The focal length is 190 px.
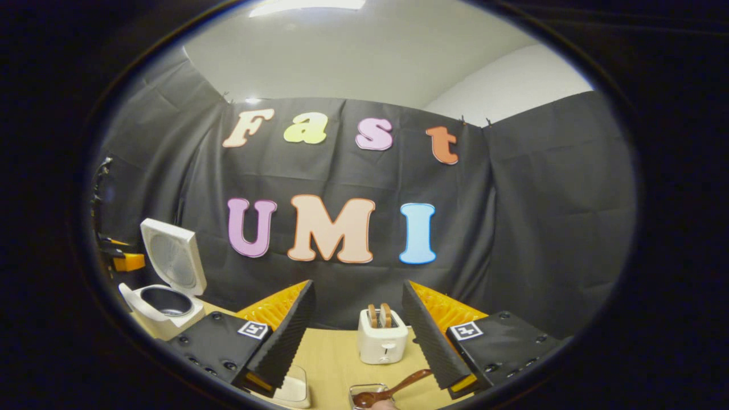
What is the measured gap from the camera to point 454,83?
1.928 metres

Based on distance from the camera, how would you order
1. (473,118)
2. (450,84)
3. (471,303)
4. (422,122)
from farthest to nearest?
(450,84) > (473,118) > (422,122) > (471,303)

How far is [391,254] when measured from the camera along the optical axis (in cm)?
81.5

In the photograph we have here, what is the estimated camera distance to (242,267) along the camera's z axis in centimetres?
67.5

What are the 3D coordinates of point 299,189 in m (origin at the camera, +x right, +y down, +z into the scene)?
(-0.295, -0.100, 0.779)

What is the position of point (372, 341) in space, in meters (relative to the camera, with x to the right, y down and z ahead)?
(0.018, 0.390, 0.359)

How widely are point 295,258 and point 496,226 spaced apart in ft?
3.516

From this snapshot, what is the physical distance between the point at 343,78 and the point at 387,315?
3143 millimetres

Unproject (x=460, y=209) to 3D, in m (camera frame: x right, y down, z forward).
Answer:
(0.517, 0.005, 0.904)

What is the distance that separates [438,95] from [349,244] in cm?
317.2

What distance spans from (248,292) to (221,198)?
1.790ft

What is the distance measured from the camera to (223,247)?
2.210 feet

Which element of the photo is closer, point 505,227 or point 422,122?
point 505,227

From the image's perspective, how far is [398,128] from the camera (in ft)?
3.327

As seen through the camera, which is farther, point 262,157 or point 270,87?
point 270,87

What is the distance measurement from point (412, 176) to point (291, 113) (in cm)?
83.7

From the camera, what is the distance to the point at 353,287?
29.85 inches

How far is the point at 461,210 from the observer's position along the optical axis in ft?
2.957

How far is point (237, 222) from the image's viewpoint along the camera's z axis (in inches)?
28.18

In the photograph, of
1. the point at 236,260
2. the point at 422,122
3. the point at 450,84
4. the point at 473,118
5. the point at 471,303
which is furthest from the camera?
the point at 450,84

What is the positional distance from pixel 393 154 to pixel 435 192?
0.325 meters

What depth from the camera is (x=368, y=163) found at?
2.991 ft
